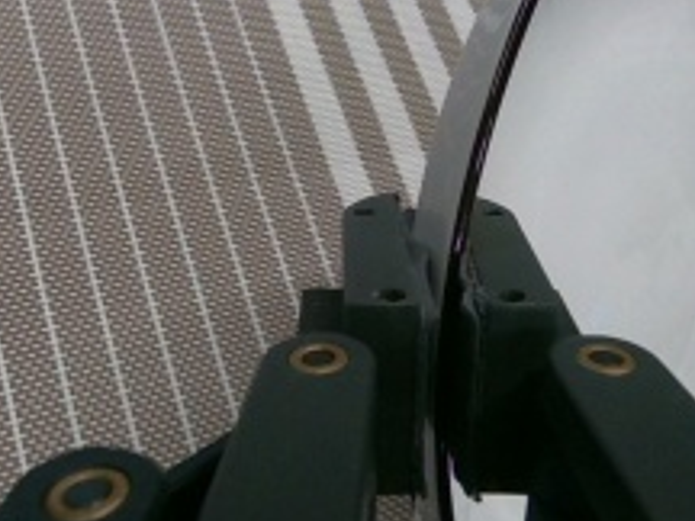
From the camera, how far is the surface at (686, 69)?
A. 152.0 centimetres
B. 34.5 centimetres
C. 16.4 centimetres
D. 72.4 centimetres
C. 16.4 centimetres

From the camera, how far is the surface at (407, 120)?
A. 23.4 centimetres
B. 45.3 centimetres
A. 23.4 centimetres

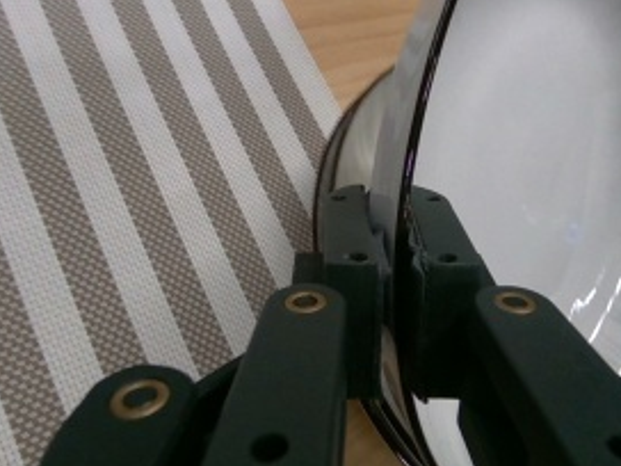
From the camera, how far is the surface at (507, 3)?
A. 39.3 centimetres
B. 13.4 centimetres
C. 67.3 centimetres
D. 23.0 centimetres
B. 13.4 centimetres

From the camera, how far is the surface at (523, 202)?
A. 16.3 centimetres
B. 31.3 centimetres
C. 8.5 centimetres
A. 16.3 centimetres

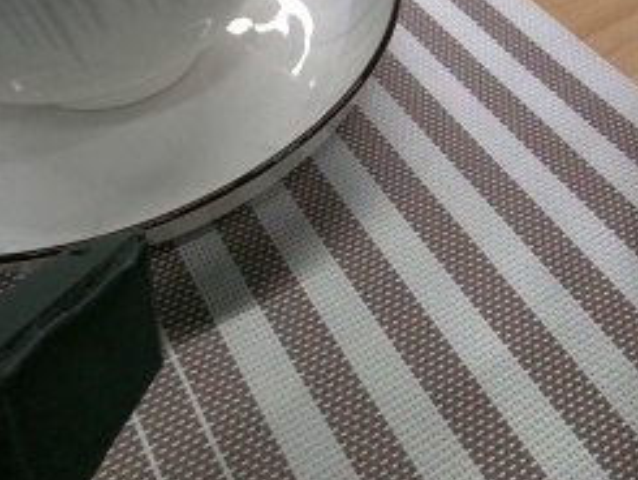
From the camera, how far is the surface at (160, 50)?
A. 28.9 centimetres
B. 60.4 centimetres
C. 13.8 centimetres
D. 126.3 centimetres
C. 13.8 centimetres

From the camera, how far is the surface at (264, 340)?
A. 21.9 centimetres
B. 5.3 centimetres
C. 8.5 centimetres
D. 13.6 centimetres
D. 13.6 centimetres

